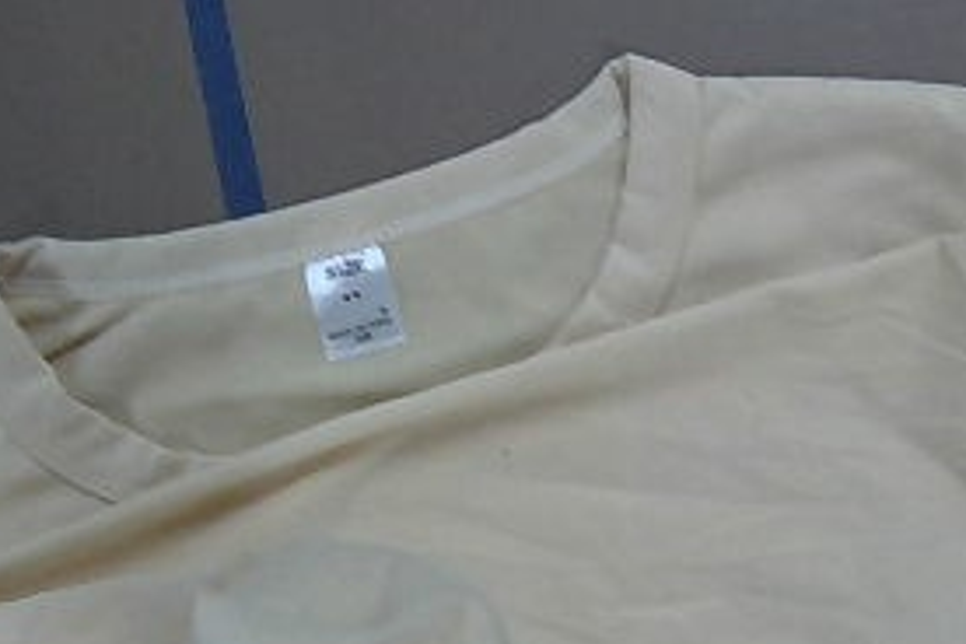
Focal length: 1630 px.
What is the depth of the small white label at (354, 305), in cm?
41.5
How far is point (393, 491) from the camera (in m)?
0.407
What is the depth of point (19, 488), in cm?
40.8
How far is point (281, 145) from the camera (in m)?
0.418
